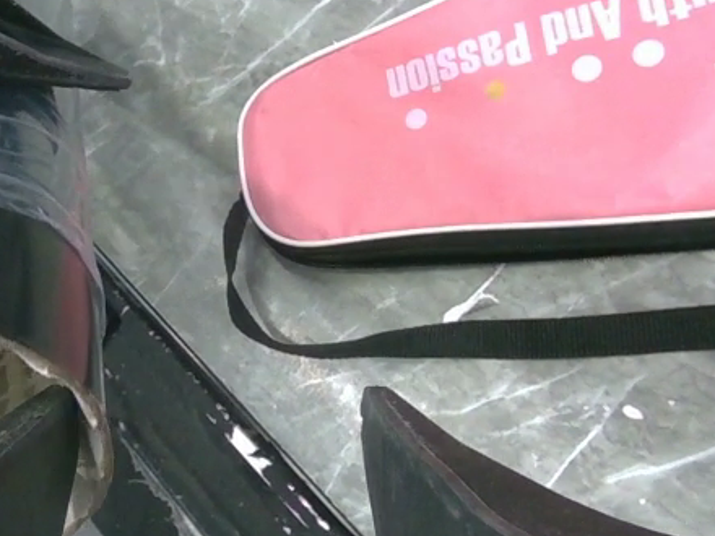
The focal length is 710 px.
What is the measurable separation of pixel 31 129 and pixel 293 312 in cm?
21.5

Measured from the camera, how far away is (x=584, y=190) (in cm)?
32.9

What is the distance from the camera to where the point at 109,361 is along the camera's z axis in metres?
0.426

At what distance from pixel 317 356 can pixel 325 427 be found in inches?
1.59

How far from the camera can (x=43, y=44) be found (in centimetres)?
22.3

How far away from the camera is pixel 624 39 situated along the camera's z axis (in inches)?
13.00

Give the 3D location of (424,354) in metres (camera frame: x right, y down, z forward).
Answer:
(0.032, 0.043, 0.357)

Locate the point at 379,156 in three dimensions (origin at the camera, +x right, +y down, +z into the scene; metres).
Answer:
(0.009, -0.055, 0.362)

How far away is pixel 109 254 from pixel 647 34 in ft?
1.027

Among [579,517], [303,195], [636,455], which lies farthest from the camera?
[303,195]

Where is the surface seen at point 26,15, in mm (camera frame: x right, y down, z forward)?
(-111, -86, 228)

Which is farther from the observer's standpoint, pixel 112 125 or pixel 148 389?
pixel 112 125

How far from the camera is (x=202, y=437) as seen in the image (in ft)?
1.304

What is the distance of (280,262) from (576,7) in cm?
18.6

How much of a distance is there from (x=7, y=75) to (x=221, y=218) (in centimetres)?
20.9

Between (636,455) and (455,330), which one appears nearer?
(636,455)

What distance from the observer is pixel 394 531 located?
4.48 inches

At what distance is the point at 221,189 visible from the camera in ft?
1.349

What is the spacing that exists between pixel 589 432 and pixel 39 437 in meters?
0.273

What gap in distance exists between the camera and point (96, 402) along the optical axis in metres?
0.125

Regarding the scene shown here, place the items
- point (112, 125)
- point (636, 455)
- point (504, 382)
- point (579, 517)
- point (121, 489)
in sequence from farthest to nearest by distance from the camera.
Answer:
1. point (112, 125)
2. point (121, 489)
3. point (504, 382)
4. point (636, 455)
5. point (579, 517)

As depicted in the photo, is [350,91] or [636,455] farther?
[350,91]

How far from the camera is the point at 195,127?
0.423 metres
